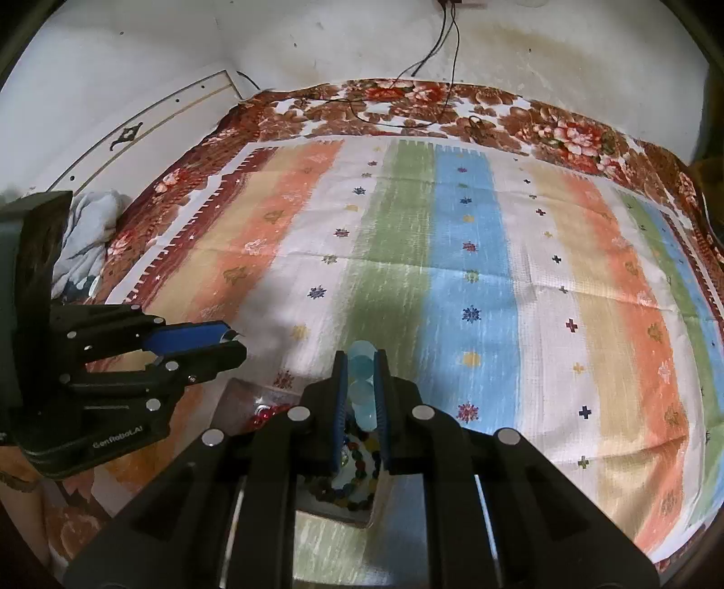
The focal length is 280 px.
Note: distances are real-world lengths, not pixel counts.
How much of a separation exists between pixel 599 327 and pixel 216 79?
1434 mm

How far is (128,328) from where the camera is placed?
122mm

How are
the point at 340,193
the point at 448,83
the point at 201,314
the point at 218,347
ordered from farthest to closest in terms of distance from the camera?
the point at 448,83, the point at 340,193, the point at 201,314, the point at 218,347

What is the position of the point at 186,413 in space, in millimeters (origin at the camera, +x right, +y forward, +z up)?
(-199, 246, -135)

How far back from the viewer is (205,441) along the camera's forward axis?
6.0 cm

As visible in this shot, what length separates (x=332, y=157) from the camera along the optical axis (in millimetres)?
574

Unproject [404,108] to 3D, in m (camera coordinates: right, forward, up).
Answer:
(0.132, 0.724, 0.579)

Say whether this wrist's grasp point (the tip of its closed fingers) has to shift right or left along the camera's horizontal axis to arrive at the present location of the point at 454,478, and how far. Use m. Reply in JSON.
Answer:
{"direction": "right", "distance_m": 0.021}

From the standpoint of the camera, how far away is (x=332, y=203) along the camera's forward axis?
1.524ft

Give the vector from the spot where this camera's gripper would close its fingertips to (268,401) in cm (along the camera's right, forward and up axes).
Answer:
(-9.0, 11.2, -6.6)

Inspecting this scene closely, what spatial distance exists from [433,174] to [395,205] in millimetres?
132

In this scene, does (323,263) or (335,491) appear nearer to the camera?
(335,491)

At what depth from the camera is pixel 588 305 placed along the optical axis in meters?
0.293

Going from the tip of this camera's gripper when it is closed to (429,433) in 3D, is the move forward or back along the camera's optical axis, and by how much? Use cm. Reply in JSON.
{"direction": "back", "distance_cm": 5.9}

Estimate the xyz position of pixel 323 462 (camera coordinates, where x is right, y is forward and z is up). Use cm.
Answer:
(-1.0, 6.3, -4.5)

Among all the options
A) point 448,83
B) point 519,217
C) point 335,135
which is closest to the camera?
point 519,217

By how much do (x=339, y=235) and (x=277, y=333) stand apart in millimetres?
177

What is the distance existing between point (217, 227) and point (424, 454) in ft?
1.689

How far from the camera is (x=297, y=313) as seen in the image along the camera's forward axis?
329mm

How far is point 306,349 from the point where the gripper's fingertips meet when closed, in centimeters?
18.4

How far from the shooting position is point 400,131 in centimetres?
64.0

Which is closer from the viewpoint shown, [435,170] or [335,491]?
[335,491]

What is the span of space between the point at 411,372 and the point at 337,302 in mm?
122

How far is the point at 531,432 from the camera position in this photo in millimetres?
215

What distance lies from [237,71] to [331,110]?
629 mm

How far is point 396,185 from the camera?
1.580ft

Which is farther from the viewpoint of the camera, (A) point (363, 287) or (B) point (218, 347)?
(A) point (363, 287)
